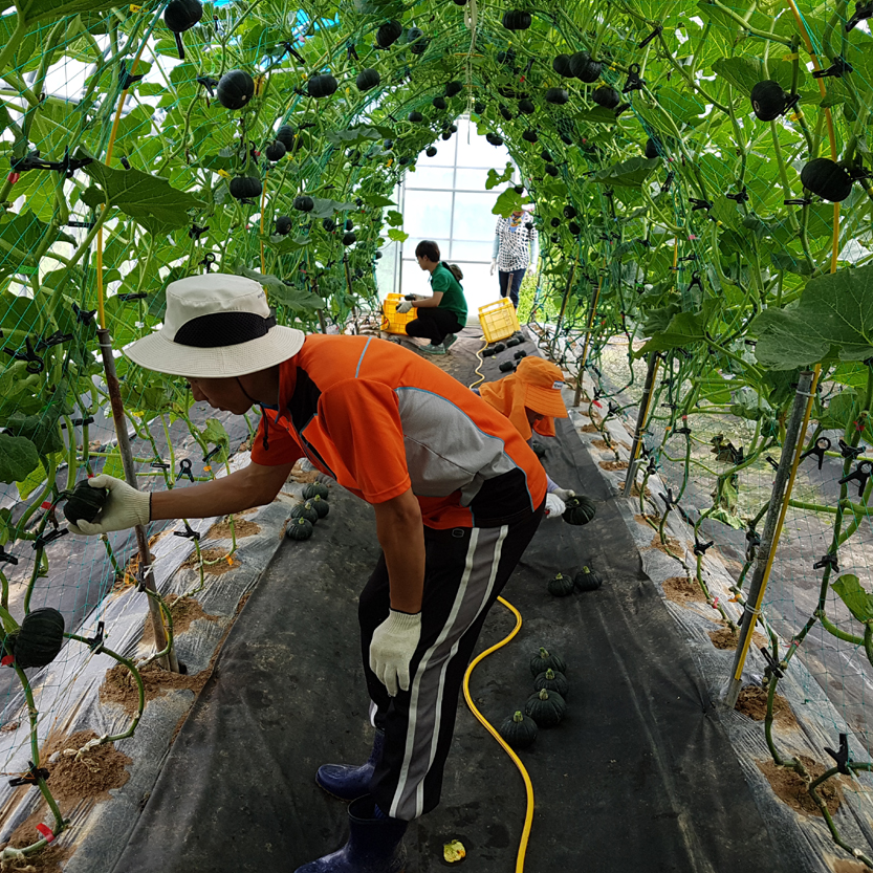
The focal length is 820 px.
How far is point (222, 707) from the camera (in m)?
1.942
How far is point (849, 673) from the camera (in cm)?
252.3
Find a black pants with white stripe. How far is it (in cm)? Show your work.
Position in the image: (435, 655)
Edge pixels: (387, 811), (475, 529)
Size in the image = sqrt((475 - 387)**2 + (811 - 529)**2) = 295 px
True size ~ 59.7 cm
Distance = focal length * true size / size in the image = 820 * 59.7 / 295 = 165.9 cm
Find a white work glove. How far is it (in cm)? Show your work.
Position in the image: (394, 649)
Edge pixels: (388, 695), (404, 611)
Size in the image = sqrt((404 - 388)**2 + (695 - 611)**2) = 86 px
True size ~ 16.3 cm
Distance = focal length * true size / size in the image = 820 * 16.3 / 86 = 155.4 cm
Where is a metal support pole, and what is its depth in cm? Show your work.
Position in the image: (131, 479)
Edge pixels: (102, 328), (169, 671)
Size in the image = sqrt((169 - 102)**2 + (671 - 328)**2) = 349 px
True size ~ 76.9 cm
Distance = focal length * true size / size in the image = 820 * 76.9 / 349 = 180.7 cm
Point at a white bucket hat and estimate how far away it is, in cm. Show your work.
Position in the image: (215, 330)
Edge pixels: (122, 350), (301, 332)
Size in the image = sqrt((301 - 122)**2 + (350 - 332)**2) = 180 px
True size ~ 32.4 cm
Distance = focal length * true size / size in the image = 820 * 32.4 / 180 = 147.6 cm
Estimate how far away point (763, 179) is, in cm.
210.6
